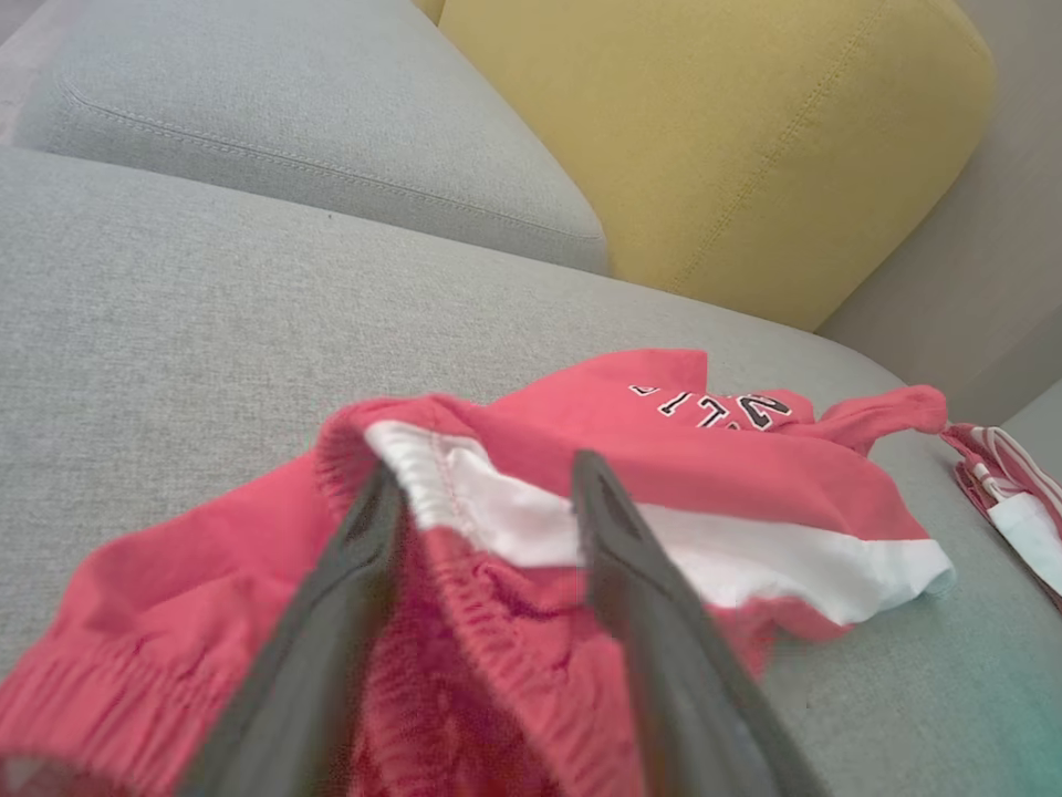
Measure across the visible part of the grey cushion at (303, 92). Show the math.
Real size ≈ 48.9 cm
Edge pixels: (68, 40), (542, 145)
Size in the image = √((542 - 68)² + (145 - 40)²) = 485 px
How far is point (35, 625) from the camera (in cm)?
11.3
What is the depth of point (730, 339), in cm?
40.2
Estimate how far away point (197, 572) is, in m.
0.11
